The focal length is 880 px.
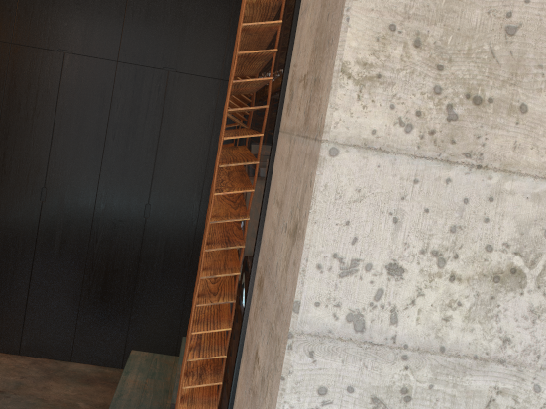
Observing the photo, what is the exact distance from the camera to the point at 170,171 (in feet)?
20.6

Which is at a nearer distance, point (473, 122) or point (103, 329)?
point (473, 122)

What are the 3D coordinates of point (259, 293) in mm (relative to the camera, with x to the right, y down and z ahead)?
(-22, 143, 1418)

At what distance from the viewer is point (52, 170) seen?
6.23 metres

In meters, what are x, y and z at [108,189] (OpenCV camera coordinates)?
(-1.16, -0.11, 6.26)

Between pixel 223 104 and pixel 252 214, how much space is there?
4.28m

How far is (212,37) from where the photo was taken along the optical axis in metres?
6.20

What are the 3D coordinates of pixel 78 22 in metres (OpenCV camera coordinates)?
(-1.35, -1.27, 6.14)

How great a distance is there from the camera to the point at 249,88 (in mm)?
1996

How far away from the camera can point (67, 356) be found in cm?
637

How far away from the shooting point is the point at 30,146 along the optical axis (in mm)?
6204

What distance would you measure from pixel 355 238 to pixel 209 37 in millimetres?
5459

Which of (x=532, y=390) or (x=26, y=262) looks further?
(x=26, y=262)

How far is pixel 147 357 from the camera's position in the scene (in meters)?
6.27

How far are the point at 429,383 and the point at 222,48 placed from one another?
547cm

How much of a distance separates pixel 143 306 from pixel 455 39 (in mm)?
5654

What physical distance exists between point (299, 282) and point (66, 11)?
5.60 m

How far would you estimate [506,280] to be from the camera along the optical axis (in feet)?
3.02

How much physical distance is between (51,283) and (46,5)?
1950 millimetres

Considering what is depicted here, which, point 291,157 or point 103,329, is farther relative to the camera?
point 103,329

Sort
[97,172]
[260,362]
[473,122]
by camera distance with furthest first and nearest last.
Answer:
[97,172], [260,362], [473,122]

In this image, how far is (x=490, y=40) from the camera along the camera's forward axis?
35.2 inches

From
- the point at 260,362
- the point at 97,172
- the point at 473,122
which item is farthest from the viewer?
the point at 97,172
